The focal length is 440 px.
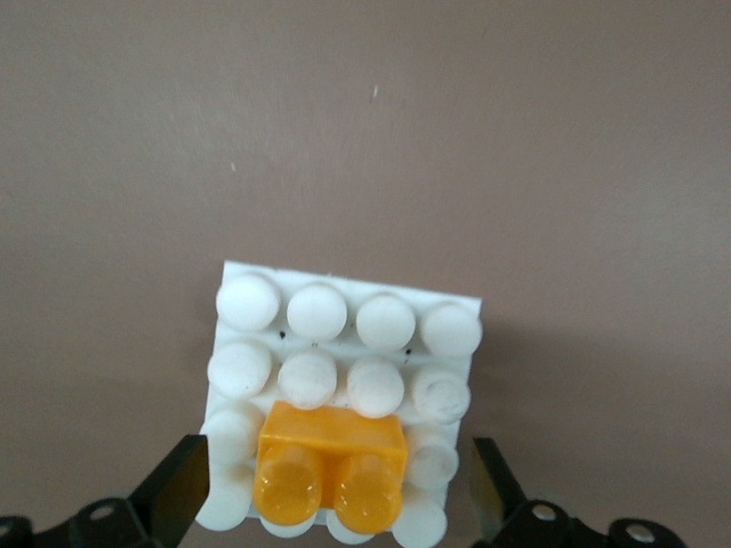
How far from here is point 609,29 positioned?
219mm

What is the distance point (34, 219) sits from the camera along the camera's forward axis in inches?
8.26

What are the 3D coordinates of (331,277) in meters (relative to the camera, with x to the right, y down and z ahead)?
(-0.018, 0.000, 0.218)

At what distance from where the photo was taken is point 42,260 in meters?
0.212

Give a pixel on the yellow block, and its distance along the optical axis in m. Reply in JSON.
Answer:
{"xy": [332, 456], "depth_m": 0.183}

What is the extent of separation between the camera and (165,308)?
0.218 metres

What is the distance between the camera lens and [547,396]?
0.771ft

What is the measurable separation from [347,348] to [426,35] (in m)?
0.157

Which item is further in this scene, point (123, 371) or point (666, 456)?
point (666, 456)

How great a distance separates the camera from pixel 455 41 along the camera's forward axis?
0.215 metres

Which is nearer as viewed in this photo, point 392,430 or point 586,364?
point 392,430

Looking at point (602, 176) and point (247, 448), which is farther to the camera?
point (602, 176)

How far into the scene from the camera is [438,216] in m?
0.222

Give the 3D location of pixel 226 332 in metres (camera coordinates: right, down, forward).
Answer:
(-0.070, 0.026, 0.216)

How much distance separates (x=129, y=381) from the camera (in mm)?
220

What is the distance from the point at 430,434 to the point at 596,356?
3.98 inches

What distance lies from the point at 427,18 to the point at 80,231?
0.646 feet

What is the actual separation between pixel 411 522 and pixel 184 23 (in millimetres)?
259
